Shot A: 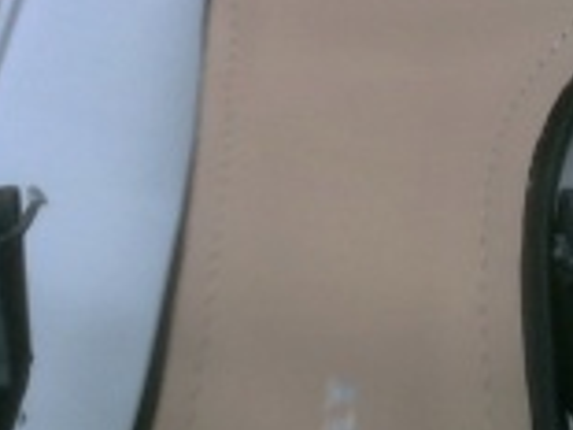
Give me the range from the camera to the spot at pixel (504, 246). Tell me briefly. Close to 9.5 cm.
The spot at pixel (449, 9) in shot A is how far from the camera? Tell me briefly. Close to 12.1 cm.
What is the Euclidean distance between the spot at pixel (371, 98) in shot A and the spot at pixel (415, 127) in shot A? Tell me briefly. They're about 0.8 cm apart.
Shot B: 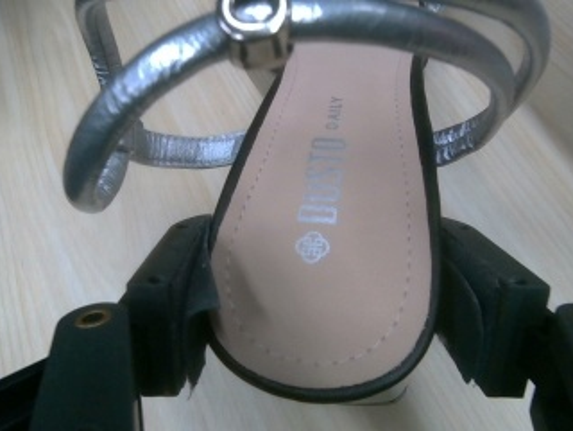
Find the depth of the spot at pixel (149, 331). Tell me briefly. Close to 6.7 cm.
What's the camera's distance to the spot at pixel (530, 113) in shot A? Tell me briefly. Looks like 11.4 cm.
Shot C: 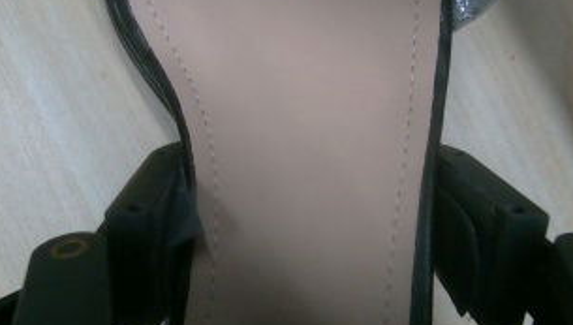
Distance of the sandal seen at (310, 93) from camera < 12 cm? yep
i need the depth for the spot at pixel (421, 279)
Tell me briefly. The camera is 8.0 cm from the spot at pixel (421, 279).
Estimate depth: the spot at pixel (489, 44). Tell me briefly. Around 12.1 cm.
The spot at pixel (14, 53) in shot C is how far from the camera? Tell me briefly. Somewhere near 11.7 cm.
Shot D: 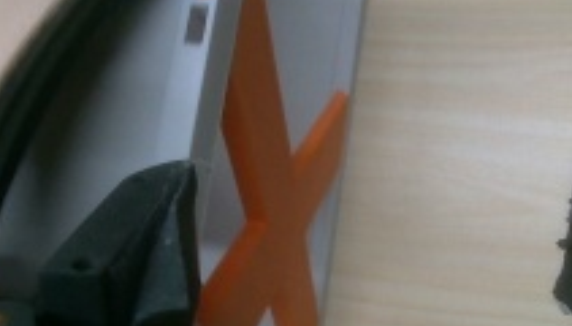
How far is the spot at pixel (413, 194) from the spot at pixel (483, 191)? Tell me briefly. About 3.5 cm, straight-line.
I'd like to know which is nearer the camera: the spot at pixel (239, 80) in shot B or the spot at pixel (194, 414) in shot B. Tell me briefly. The spot at pixel (194, 414) in shot B is closer to the camera.
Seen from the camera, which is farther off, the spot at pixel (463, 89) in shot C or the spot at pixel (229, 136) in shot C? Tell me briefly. The spot at pixel (463, 89) in shot C is further away.
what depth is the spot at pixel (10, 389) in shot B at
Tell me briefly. Close to 6.1 cm.
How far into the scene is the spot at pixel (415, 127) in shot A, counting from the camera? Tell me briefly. Somewhere near 11.6 cm.
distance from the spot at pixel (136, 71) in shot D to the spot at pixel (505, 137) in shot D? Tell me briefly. approx 20.4 cm
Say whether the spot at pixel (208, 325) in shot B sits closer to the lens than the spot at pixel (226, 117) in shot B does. yep
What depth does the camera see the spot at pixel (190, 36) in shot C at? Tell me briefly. Depth: 8.3 cm.
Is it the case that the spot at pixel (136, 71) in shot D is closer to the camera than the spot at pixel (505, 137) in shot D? yep
